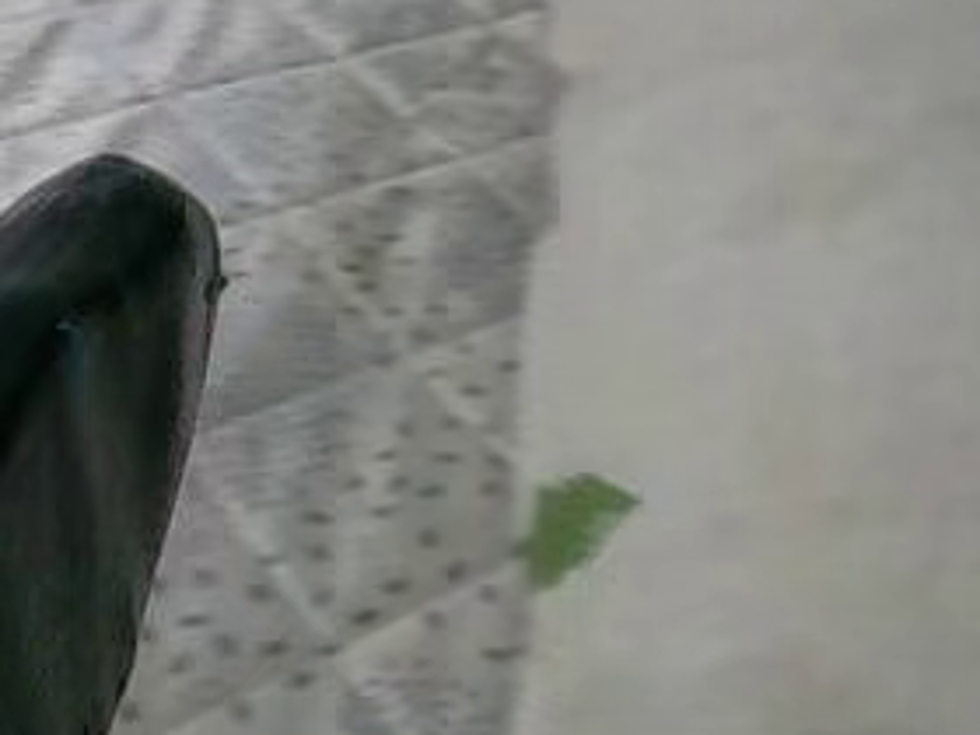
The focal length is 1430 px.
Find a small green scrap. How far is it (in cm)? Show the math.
Location: (579, 509)
Opposite edges: (526, 563), (607, 482)
Apparent size = √((607 - 526)² + (563 - 482)²) = 115 px
Physical size ≈ 3.2 cm
Distance from the camera = focal length × physical size / apparent size = 1430 × 3.2 / 115 = 39.8 cm
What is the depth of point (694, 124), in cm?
47.6
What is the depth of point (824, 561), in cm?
33.1
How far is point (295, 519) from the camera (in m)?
0.48
